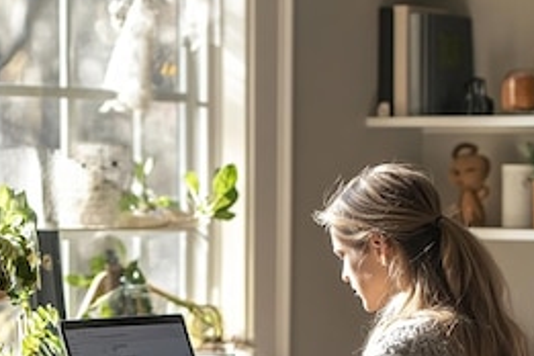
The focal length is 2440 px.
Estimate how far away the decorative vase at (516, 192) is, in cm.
536.3
